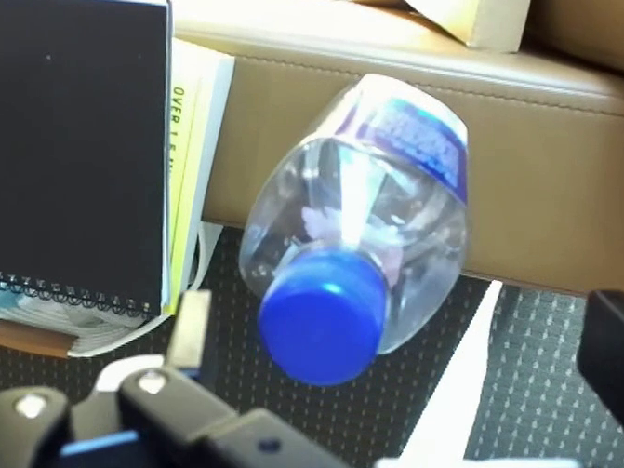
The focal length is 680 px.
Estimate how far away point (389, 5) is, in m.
0.557
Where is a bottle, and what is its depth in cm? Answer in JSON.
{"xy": [351, 254], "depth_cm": 18.2}
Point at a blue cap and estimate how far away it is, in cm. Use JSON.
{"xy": [323, 307], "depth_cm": 16.4}
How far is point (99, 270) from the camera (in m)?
0.340
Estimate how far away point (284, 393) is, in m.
1.186
